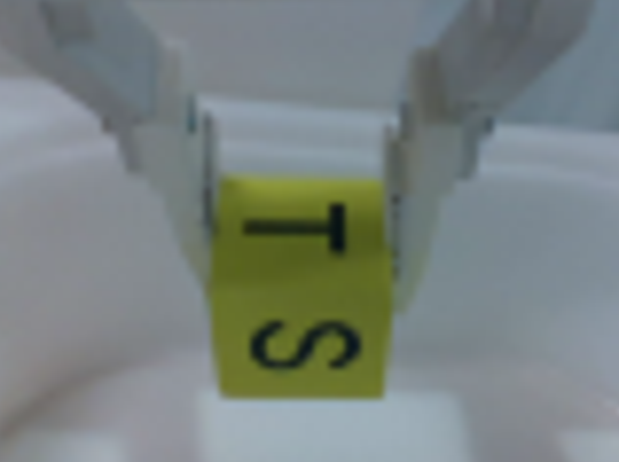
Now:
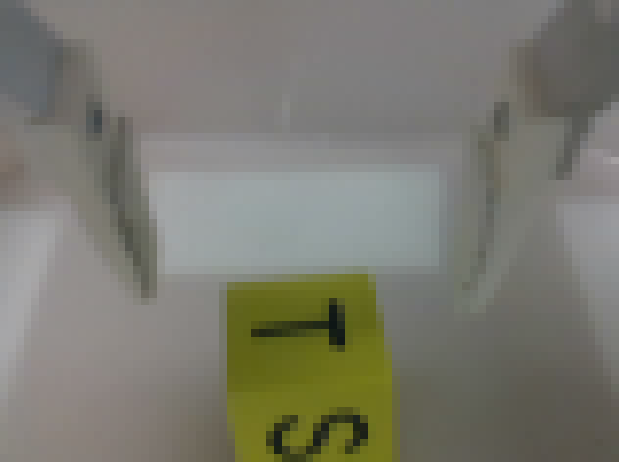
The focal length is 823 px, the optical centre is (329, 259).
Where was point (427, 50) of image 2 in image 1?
[448, 299]
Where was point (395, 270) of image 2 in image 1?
out of view
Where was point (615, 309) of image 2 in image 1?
out of view
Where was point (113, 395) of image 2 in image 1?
out of view
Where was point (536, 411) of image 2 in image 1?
out of view
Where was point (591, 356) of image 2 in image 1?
out of view
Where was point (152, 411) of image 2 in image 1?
out of view
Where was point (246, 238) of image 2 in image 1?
out of view
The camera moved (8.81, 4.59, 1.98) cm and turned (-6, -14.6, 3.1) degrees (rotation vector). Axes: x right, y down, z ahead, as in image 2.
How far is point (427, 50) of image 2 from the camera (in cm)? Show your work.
Match in image 1: (448, 299)
Lens distortion: small
With the camera's turn undone = (448, 299) rotated by (6, 14.6, -3.1) degrees = (675, 199)
Parallax in x = 675 - 427 = 248 px
Pixels from centre = 675 - 329 = 346 px
Depth = (focal length * move right - pixels from centre * move ahead) / parallax = (823 * 8.81 - 346 * 1.98) / 248 = (7250.63 - 685.08) / 248 = 6565.55 / 248 = 26.5 cm
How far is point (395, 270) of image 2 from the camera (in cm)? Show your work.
Match in image 1: out of view, so can't triangulate
Depth ≈ 24.0 cm
